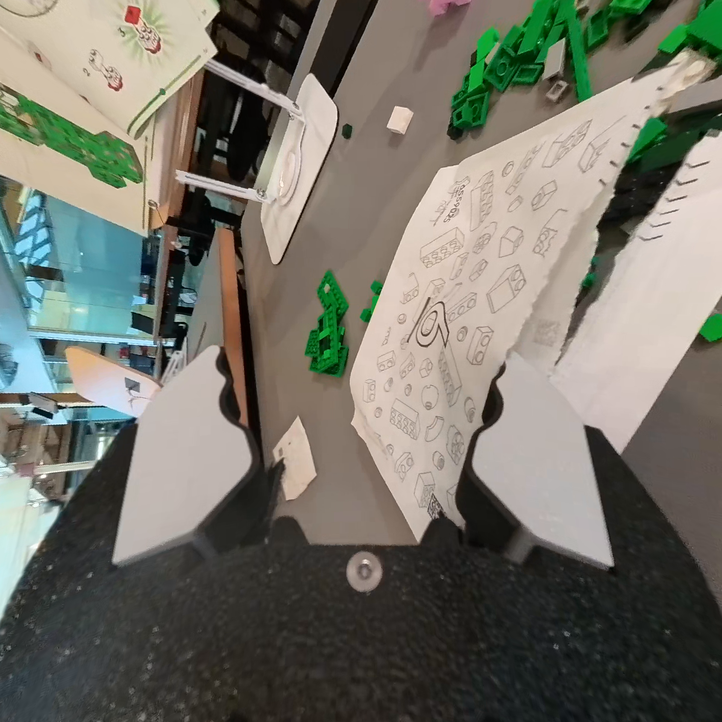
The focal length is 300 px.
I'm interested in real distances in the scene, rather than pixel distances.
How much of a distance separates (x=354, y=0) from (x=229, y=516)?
513mm

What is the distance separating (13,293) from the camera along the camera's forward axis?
4487 millimetres

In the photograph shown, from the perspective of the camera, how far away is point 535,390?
0.096m

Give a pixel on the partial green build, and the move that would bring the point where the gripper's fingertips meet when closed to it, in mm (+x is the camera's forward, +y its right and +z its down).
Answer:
[328, 332], offset (168, -34, -20)

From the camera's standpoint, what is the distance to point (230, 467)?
71 millimetres

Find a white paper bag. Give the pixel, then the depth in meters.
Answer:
(464, 312), 0.152 meters

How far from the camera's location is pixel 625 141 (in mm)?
105

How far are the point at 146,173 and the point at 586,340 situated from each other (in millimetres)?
503

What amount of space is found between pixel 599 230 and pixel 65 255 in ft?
21.385

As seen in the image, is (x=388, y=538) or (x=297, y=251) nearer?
(x=388, y=538)

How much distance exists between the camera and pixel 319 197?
1.247ft

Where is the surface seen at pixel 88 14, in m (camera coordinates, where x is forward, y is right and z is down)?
(0.246, -0.221, -0.281)

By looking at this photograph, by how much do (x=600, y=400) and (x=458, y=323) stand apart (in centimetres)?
6.9

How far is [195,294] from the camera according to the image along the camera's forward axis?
2.927 meters

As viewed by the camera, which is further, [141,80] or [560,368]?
[141,80]

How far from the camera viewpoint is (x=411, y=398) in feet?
0.613

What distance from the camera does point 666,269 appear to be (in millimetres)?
118

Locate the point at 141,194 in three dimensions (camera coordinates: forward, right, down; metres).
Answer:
(0.407, -0.295, -0.223)

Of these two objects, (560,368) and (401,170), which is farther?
(401,170)
